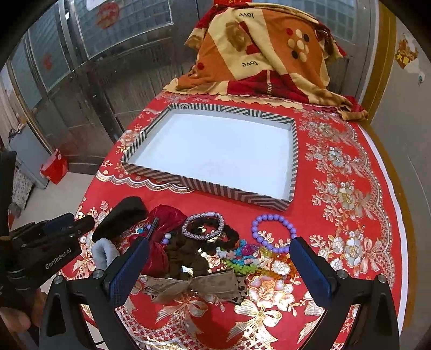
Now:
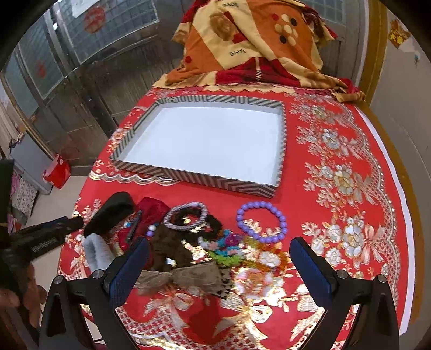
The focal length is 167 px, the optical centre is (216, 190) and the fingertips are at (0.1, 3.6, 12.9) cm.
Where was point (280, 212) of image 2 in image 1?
[291, 225]
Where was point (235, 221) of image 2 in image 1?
[250, 232]
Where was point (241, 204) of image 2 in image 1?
[256, 216]
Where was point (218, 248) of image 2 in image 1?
[235, 257]
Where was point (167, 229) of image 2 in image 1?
[185, 238]
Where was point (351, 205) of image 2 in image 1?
[352, 220]
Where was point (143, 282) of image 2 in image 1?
[159, 289]
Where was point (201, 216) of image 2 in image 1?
[219, 226]
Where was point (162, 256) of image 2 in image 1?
[179, 264]
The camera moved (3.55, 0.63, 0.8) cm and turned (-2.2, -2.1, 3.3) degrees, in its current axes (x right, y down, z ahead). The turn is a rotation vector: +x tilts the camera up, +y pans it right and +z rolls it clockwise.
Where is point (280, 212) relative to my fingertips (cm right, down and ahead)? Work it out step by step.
Match in image 1: (291, 225)
Lens distortion: too large to triangulate
Depth ≈ 22.4 cm
Right of the camera ≈ 9.1 cm
Down from the camera ≈ 3.1 cm
From the fingertips = (right, down, depth) - fingertips = (9.1, 3.1, 22.4) - (0.1, 3.6, 12.9) = (9.0, -0.5, 9.5) cm
If I closed now, would that point be between the fingertips? no
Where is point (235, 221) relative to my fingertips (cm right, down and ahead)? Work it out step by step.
Match in image 1: (250, 232)
Lens distortion: too large to triangulate
Depth ≈ 23.3 cm
Right of the camera = (x - centre x) × depth / focal length = (235 - 216) × 23.3 / 167 = 2.7 cm
Down from the camera = (y - centre y) × depth / focal length = (221 - 190) × 23.3 / 167 = 4.3 cm
From the fingertips = (right, down, depth) - fingertips = (2.7, 4.3, 23.3) - (0.1, 3.6, 12.9) = (2.6, 0.7, 10.4) cm
If I closed now, would that point be between the fingertips? no
